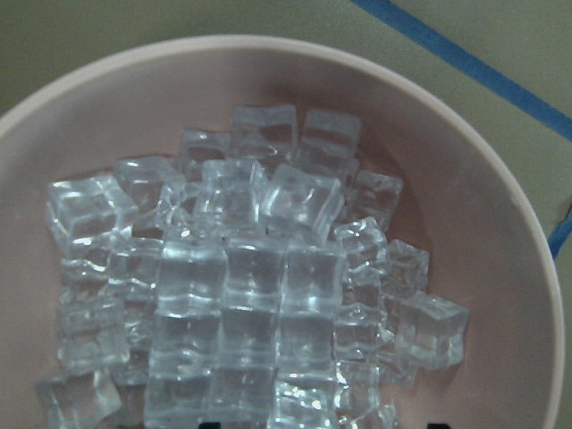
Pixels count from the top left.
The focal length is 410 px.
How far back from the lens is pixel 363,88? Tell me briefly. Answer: Somewhere near 12.4 cm.
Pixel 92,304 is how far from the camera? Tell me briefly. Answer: Its depth is about 16.0 cm.
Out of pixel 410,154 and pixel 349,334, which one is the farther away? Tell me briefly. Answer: Pixel 349,334, it's more distant.
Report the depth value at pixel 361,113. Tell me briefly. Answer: Close to 13.9 cm.
